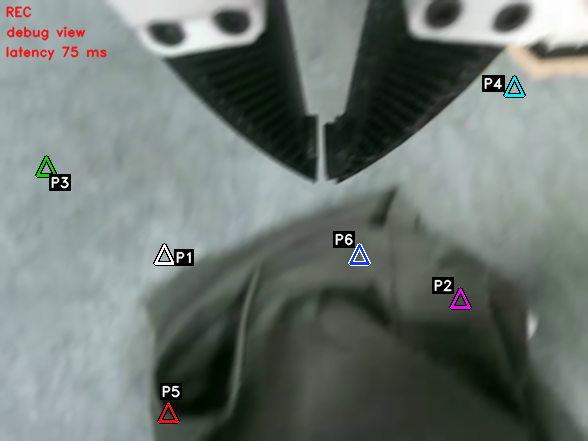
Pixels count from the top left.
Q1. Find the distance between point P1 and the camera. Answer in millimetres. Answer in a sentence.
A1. I'd estimate 222 millimetres.

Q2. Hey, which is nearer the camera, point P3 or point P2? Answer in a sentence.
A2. It looks like point P2 is nearer.

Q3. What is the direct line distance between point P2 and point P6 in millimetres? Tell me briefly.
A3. roughly 52 millimetres

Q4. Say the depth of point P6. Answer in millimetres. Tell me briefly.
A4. Maybe 212 millimetres.

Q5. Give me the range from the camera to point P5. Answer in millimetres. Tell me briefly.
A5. Somewhere near 196 millimetres.

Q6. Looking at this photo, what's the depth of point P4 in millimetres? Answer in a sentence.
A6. It's about 237 millimetres away.

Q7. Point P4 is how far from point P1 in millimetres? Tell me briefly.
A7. Close to 216 millimetres.

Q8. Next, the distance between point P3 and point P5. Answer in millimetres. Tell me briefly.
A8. Looks like 159 millimetres.

